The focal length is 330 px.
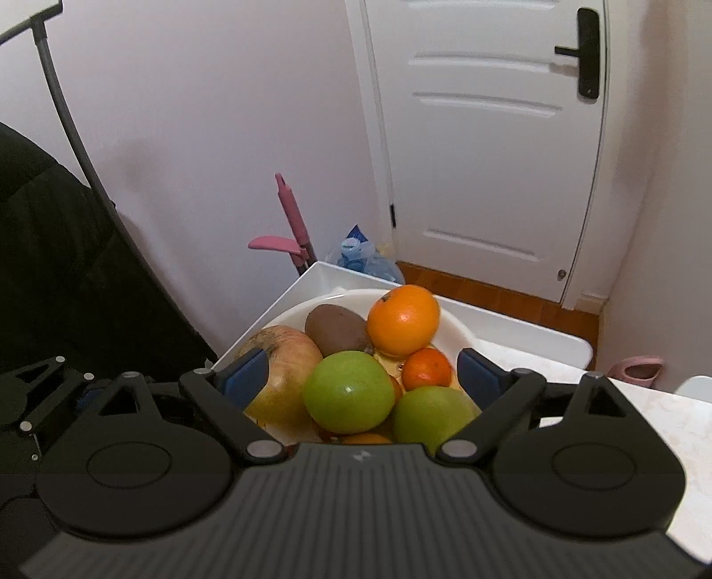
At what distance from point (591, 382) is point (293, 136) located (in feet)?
3.094

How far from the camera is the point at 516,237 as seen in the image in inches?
44.95

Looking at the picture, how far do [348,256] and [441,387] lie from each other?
70.3 centimetres

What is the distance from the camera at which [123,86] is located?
0.435 meters

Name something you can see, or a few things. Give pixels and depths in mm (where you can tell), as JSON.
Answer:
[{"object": "blue water jug", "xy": [356, 251]}, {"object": "white door", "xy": [489, 134], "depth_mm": 954}, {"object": "black chair", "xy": [53, 267]}, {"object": "kiwi", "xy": [335, 328], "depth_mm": 265}]

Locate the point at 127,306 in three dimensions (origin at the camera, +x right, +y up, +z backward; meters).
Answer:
(-0.375, -0.052, -0.441)

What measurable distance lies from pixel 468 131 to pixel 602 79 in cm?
49.5

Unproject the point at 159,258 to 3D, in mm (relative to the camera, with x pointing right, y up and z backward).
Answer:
(-431, 35, -625)

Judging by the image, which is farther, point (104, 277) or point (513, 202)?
point (513, 202)

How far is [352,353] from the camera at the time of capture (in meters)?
0.197

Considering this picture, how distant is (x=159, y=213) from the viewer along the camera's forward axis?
1.975 feet

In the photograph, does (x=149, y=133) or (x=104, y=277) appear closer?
(x=104, y=277)

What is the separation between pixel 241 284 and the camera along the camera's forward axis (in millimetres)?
861

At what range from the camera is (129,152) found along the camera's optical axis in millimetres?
499

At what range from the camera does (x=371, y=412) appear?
0.580ft

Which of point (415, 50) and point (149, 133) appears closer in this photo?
point (149, 133)

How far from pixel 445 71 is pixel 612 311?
1016 millimetres

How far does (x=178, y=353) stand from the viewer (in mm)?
540
